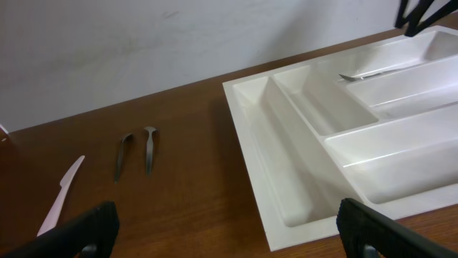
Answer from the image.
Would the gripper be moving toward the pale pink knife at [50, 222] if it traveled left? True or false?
True
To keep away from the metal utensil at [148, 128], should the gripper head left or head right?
Right
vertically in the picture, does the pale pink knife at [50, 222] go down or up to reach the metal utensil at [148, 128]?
Up
